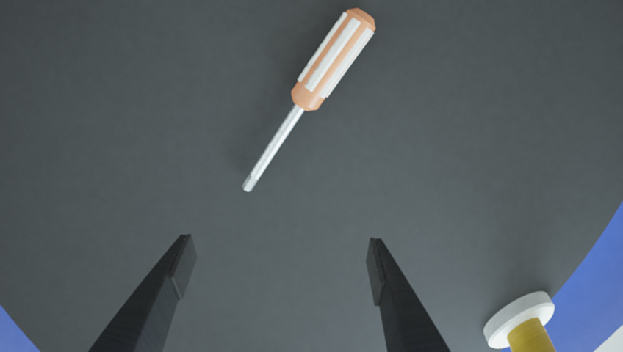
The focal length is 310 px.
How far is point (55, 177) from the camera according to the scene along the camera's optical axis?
0.168 meters

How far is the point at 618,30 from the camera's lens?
4.86 inches

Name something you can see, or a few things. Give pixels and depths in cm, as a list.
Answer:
- screwdriver (319,78): 13.1 cm

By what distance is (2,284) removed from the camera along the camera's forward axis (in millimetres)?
243

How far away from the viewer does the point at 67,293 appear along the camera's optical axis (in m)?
0.240

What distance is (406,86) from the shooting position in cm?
15.0

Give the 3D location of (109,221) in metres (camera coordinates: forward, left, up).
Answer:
(0.189, 0.143, -0.032)

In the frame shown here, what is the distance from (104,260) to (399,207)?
9.02 inches

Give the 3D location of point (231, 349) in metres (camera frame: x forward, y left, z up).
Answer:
(0.285, 0.083, -0.180)

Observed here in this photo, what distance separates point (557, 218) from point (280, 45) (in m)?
0.255

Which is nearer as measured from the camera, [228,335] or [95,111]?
[95,111]

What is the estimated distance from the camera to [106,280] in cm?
22.5

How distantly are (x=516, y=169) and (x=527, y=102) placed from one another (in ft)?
0.158

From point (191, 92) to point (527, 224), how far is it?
0.831 feet

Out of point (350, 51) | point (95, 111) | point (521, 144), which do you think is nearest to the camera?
point (350, 51)

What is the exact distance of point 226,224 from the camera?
0.631ft

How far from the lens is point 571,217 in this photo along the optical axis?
21.0 centimetres
